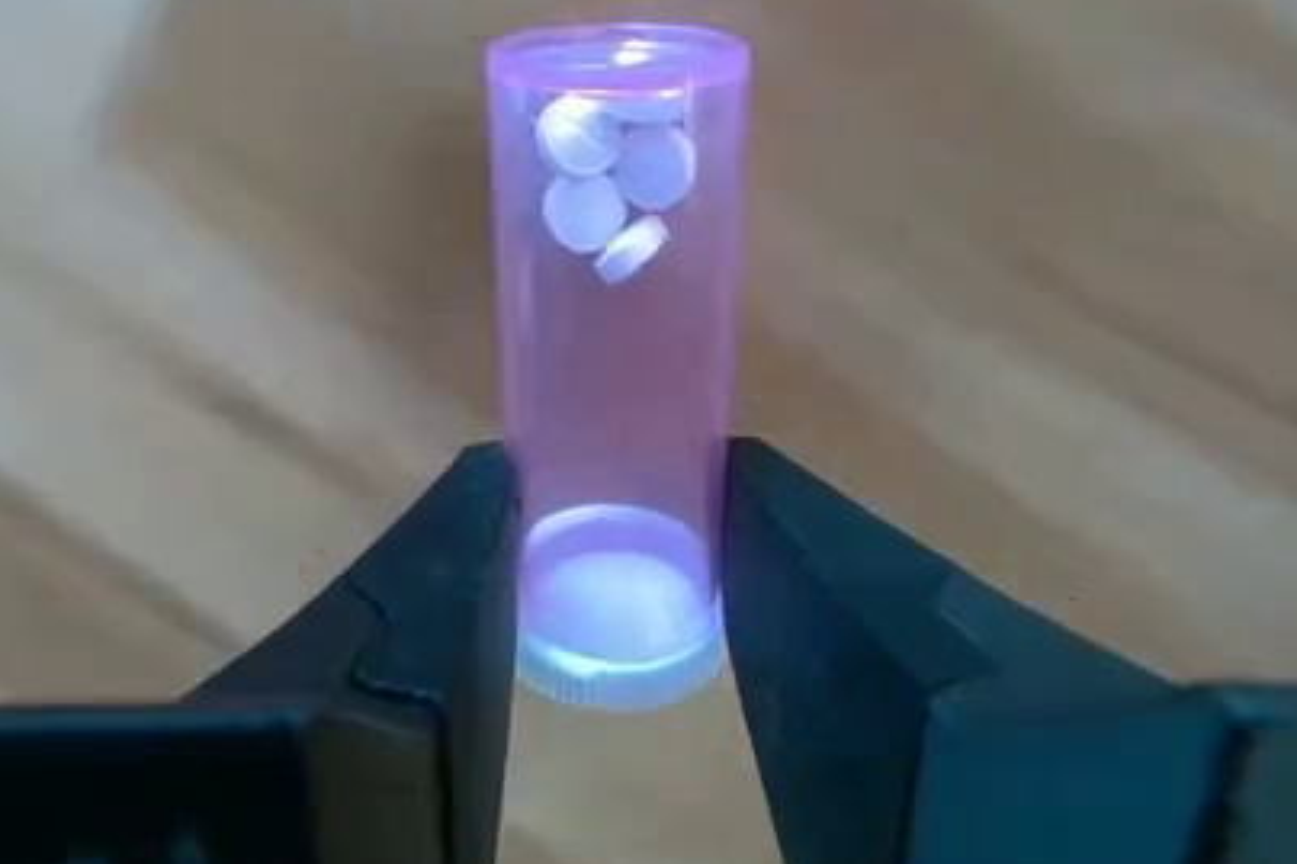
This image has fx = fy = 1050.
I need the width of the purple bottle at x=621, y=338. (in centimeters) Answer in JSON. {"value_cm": 2.3}
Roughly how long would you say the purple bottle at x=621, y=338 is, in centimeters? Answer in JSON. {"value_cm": 6.7}
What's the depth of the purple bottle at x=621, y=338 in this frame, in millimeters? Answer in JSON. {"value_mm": 96}
